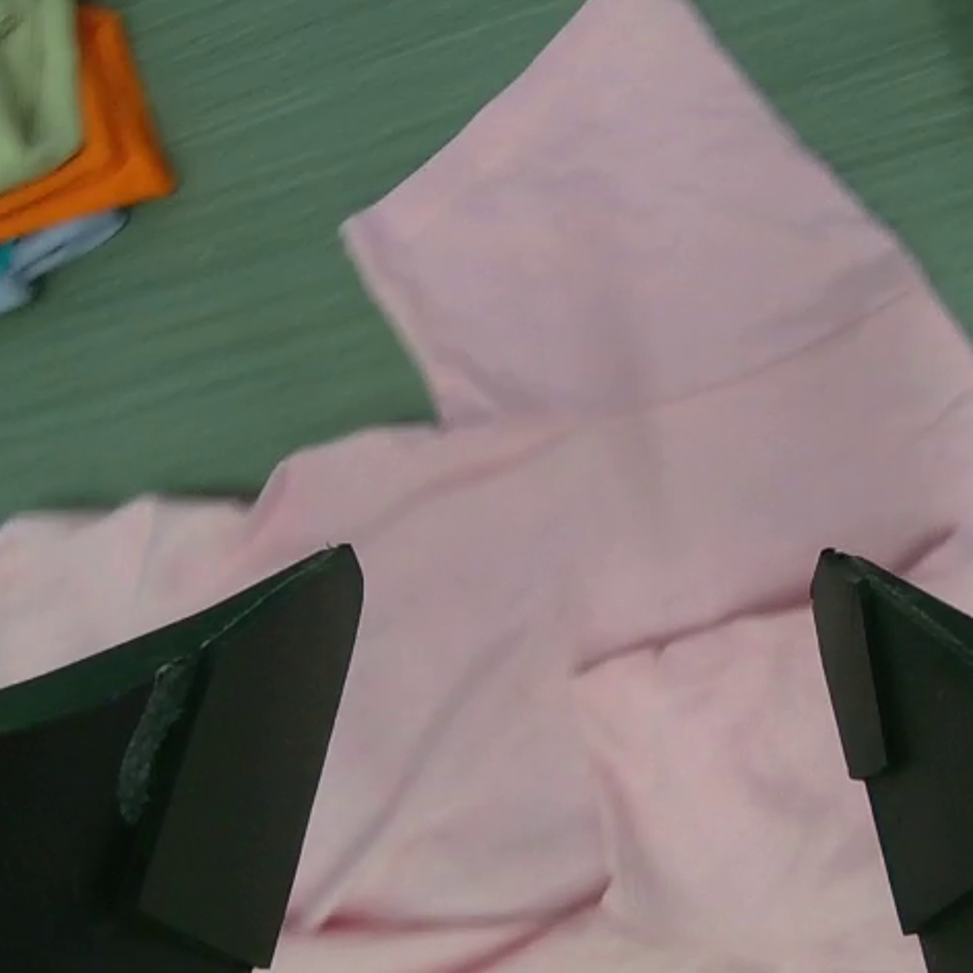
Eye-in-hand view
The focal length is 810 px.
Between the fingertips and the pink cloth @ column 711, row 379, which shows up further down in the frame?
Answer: the fingertips
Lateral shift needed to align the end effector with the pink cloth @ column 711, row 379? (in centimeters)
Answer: 4.8 cm to the right
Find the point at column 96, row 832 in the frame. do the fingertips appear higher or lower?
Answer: higher
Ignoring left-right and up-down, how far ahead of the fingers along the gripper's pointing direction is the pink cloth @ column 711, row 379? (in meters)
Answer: approx. 0.171 m
